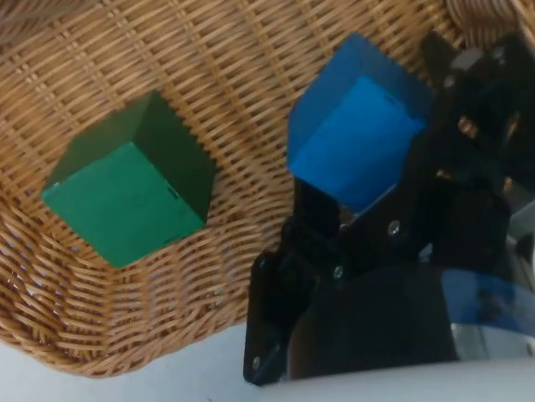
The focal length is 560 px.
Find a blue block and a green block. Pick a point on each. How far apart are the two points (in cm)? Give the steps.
Blue block: pixel (355, 123), depth: about 21.4 cm
Green block: pixel (131, 183), depth: about 23.1 cm
Difference in the image plane: about 9.3 cm
Depth difference = 23.1 - 21.4 = 1.7 cm
Total distance = sqrt(difference in the image plane^2 + depth difference^2) = sqrt(9.3^2 + 1.7^2) = 9.5 cm
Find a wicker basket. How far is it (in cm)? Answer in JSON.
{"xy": [229, 34], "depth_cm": 25.1}
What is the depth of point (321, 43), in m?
0.253
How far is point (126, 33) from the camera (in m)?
0.252
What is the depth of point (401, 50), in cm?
25.6
